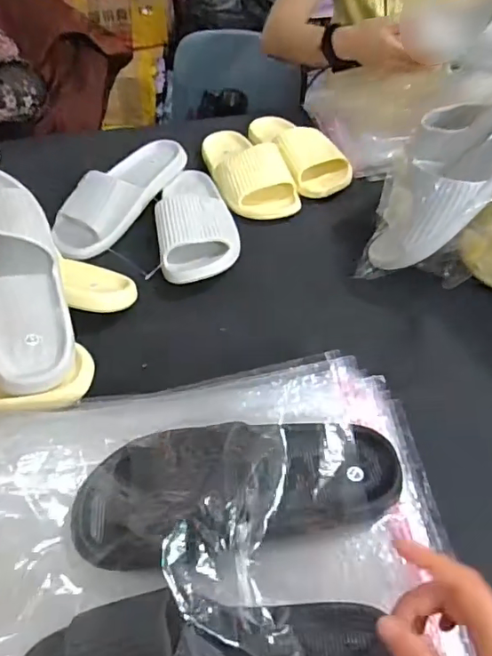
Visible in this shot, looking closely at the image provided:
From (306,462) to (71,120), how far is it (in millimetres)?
1361

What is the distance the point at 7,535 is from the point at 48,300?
0.790 feet

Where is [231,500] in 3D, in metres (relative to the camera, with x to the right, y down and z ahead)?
(-0.010, 0.123, 0.368)

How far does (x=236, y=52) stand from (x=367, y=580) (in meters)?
1.402

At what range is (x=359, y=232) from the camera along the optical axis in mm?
746

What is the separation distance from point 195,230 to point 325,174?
0.239 metres

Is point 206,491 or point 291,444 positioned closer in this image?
point 206,491

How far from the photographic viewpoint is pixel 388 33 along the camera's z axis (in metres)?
0.822

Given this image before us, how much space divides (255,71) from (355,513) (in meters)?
1.322

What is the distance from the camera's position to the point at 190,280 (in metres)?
0.660

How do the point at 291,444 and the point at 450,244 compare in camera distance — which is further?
the point at 450,244

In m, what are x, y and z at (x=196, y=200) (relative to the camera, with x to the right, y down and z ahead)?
(-0.068, -0.175, 0.707)

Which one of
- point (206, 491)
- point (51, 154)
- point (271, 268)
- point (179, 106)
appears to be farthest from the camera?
point (179, 106)

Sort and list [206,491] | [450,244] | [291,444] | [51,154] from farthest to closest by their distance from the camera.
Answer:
[51,154] > [450,244] > [291,444] > [206,491]

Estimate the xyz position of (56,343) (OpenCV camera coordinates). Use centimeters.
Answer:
(-19.8, 1.6, 53.7)

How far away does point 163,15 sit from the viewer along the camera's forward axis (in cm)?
217.7

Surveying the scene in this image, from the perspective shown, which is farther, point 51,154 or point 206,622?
point 51,154

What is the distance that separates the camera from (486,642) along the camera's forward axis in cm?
28.3

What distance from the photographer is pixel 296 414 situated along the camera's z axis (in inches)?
18.61

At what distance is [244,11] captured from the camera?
2122 mm

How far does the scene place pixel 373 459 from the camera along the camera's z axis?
0.439 metres

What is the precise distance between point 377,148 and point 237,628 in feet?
2.473

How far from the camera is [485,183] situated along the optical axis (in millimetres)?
565
